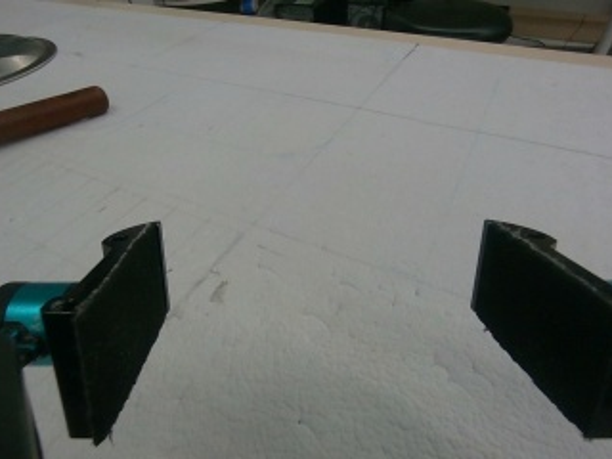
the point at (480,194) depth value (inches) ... 7.8
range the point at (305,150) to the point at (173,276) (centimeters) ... 10.6
